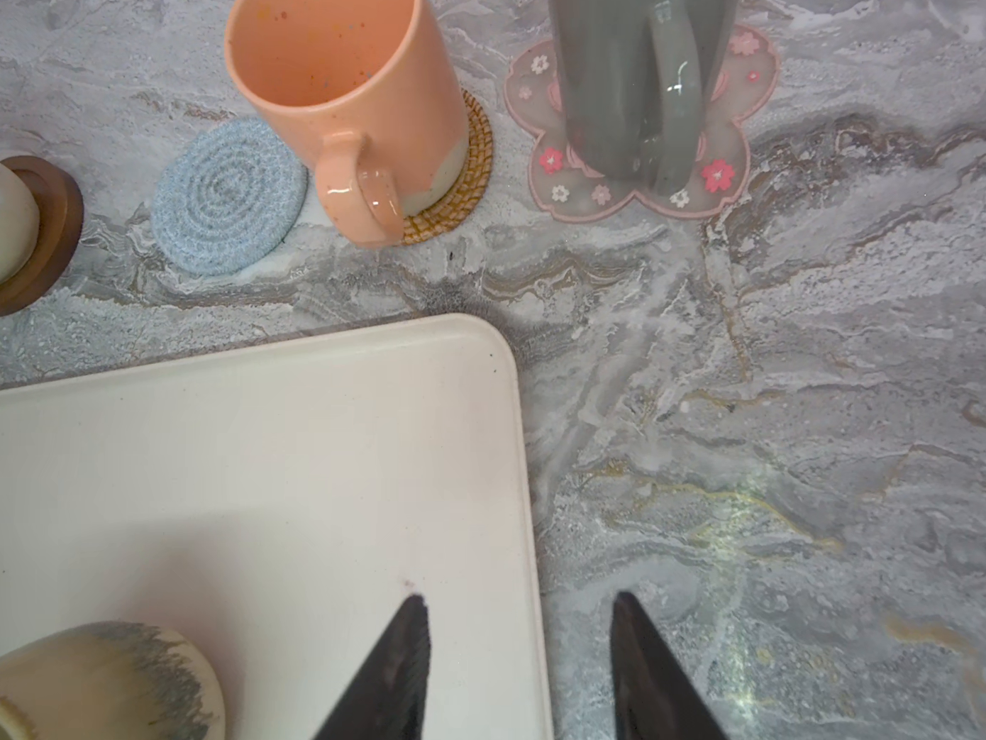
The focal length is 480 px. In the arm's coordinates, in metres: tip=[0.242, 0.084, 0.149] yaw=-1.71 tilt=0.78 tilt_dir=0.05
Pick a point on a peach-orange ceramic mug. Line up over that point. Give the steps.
Peach-orange ceramic mug: at (335, 50)
Where the gripper would land: (564, 553)
Error right in the image ~ -0.106 m
Error up in the image ~ 0.231 m
Image right, in the arm's axes = (cos(yaw), sin(yaw)) = (cos(-1.71), sin(-1.71)) = (-0.139, -0.990)
Image up, in the arm's axes = (-sin(yaw), cos(yaw)) = (0.990, -0.139)
Move = error right * image right + error up * image up = -0.106 * (-0.139, -0.990) + 0.231 * (0.990, -0.139) = (0.243, 0.073) m
Target = tip + move = (0.242, 0.084) + (0.243, 0.073) = (0.485, 0.157) m
Distance to move = sqrt(0.243**2 + 0.073**2) = 0.254 m
Lined up before the move (within 0.02 m)? 0.254 >= 0.02, so no
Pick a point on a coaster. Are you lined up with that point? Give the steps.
Coaster: at (580, 197)
Where the gripper would land: (564, 553)
Error right in the image ~ 0.015 m
Error up in the image ~ 0.175 m
Image right, in the arm's axes = (cos(yaw), sin(yaw)) = (cos(-1.71), sin(-1.71)) = (-0.139, -0.990)
Image up, in the arm's axes = (-sin(yaw), cos(yaw)) = (0.990, -0.139)
Move = error right * image right + error up * image up = 0.015 * (-0.139, -0.990) + 0.175 * (0.990, -0.139) = (0.171, -0.039) m
Target = tip + move = (0.242, 0.084) + (0.171, -0.039) = (0.413, 0.045) m
Distance to move = sqrt(0.171**2 + (-0.039)**2) = 0.175 m
Lined up (within 0.02 m)? 0.175 >= 0.02, so no
